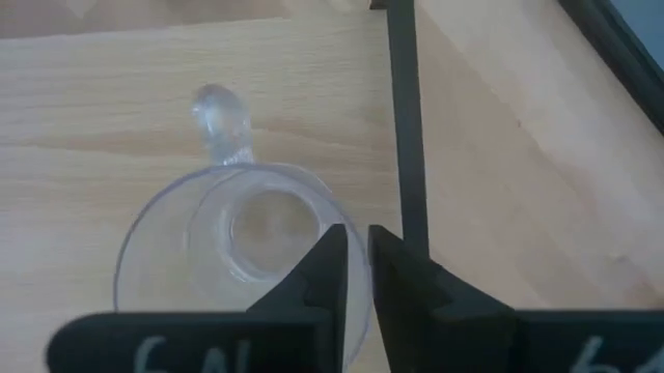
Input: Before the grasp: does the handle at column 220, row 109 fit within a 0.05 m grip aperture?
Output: yes
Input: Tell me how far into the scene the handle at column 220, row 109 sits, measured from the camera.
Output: 0.17 m
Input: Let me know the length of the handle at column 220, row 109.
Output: 0.04 m
